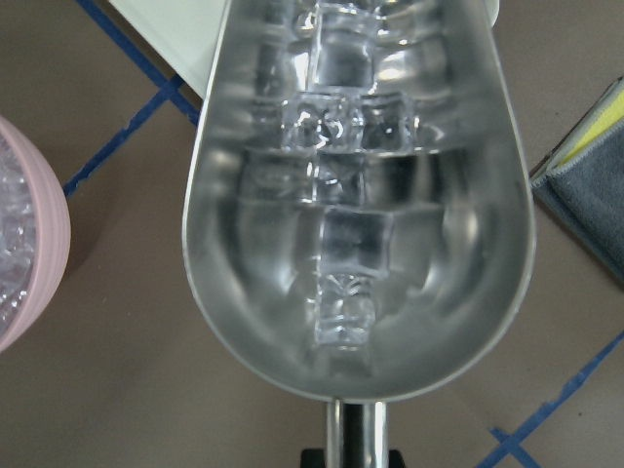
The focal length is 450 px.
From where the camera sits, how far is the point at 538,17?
13.80 inches

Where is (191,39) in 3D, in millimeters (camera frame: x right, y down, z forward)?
(-96, -153, 356)

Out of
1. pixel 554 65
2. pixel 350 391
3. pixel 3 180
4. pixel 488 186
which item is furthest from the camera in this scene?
pixel 554 65

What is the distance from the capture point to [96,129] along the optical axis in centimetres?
36.2

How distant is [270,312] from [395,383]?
1.70 inches

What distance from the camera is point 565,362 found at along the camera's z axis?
14.11 inches

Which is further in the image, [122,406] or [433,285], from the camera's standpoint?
[122,406]

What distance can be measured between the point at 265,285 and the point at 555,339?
304mm

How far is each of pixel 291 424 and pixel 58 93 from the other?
1.071 ft

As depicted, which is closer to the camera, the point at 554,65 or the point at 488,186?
the point at 488,186

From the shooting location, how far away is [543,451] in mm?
361

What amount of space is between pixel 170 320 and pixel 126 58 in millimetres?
213

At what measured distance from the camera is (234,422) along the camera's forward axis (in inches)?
14.41

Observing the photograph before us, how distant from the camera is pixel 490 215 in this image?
5.94 inches

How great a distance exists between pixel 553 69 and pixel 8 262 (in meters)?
0.423

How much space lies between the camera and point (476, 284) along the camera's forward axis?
13.9 cm

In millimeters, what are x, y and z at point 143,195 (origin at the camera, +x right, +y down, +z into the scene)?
(-136, -30, 363)

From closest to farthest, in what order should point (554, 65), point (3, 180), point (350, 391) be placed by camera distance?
1. point (350, 391)
2. point (3, 180)
3. point (554, 65)

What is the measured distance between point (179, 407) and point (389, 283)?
0.286m

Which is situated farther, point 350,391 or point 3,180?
point 3,180

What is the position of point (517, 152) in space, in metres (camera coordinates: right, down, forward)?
(0.077, -0.030, 0.170)

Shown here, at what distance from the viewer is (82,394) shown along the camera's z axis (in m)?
0.368

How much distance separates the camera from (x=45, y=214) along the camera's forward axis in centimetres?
27.6
